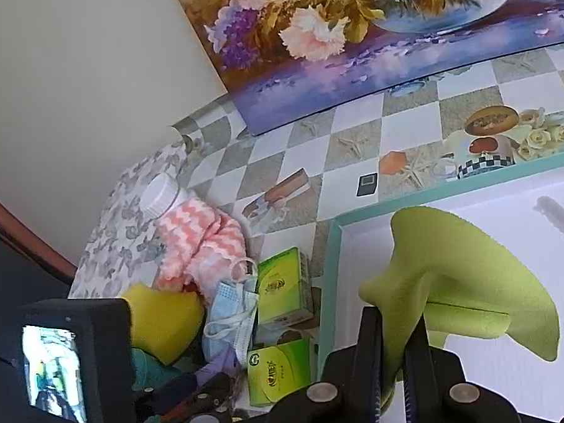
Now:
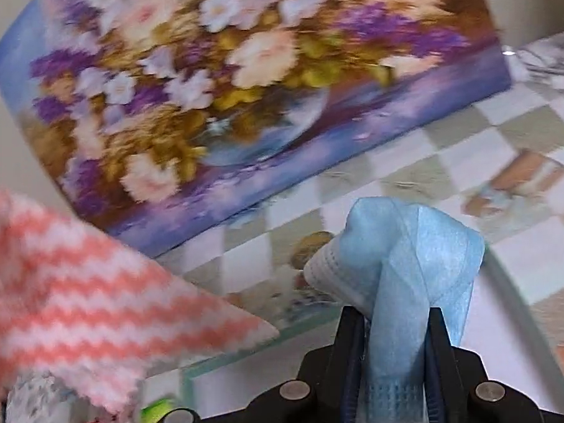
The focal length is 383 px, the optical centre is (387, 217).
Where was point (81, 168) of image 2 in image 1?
[234, 18]
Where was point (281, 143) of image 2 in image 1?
[464, 21]
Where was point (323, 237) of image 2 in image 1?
[503, 111]
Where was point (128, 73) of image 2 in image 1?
out of view
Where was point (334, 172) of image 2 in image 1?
[511, 59]
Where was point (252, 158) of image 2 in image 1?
[431, 31]
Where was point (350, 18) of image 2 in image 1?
out of view
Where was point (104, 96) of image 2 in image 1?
out of view
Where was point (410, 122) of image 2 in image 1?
out of view
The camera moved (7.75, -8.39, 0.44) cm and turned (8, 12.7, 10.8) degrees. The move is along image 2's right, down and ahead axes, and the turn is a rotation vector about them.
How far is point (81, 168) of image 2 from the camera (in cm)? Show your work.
In image 1: (234, 18)
Lens distortion: too large to triangulate
Depth by eye ≈ 37.4 cm
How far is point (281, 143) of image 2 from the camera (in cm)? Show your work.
In image 1: (464, 21)
Lens distortion: too large to triangulate
Depth by eye ≈ 40.6 cm
